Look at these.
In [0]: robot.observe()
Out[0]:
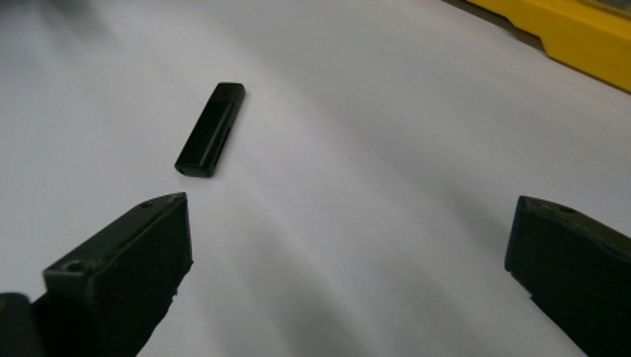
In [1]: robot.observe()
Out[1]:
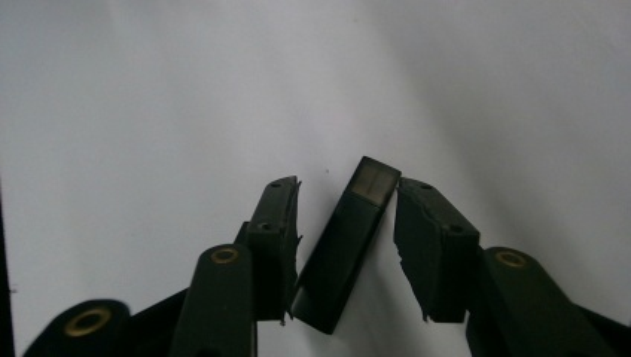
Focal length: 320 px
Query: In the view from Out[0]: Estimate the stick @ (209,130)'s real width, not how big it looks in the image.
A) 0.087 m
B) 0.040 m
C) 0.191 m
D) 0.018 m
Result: D
